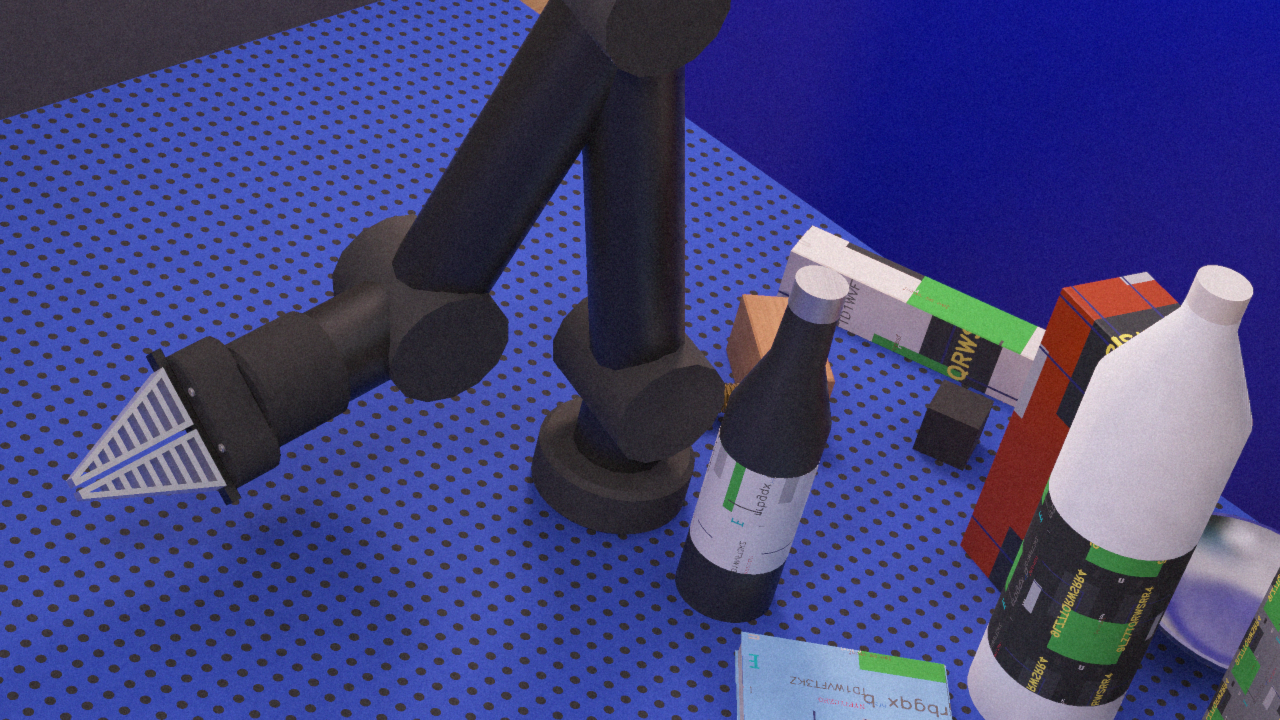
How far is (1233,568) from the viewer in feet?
5.199

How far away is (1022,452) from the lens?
1487 millimetres

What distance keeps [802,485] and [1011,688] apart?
0.552 ft

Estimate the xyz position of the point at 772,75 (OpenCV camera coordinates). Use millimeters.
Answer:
(120, -257, 2235)

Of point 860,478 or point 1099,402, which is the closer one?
point 1099,402

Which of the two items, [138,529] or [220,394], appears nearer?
[220,394]

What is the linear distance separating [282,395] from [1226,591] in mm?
626

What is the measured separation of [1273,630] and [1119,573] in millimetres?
99

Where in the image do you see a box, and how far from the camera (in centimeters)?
(923,317), 167.7 centimeters

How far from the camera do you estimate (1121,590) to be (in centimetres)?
134.8

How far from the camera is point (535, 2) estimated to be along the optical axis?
10.525 ft

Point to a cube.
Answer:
(953, 424)

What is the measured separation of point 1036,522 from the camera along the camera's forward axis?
54.22 inches

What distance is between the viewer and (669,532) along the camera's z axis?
4.944ft

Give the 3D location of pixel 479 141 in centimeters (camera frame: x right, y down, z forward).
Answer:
(-8.6, -11.6, 131.9)

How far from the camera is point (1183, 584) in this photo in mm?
1566

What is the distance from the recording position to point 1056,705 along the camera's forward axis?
1405 millimetres

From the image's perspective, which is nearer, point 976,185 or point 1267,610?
point 1267,610

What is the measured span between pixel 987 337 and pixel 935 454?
99mm
